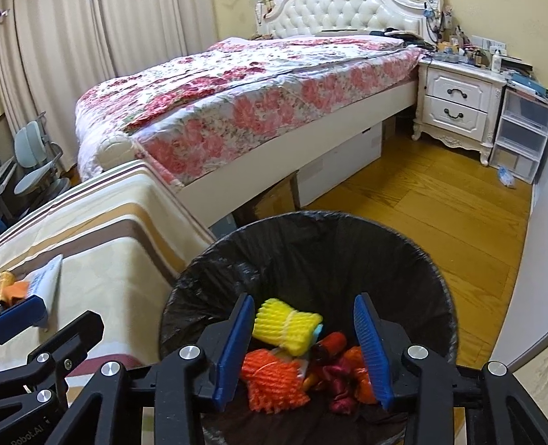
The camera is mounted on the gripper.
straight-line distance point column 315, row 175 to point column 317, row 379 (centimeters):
98.9
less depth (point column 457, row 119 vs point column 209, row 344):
point column 209, row 344
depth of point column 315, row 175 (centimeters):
116.3
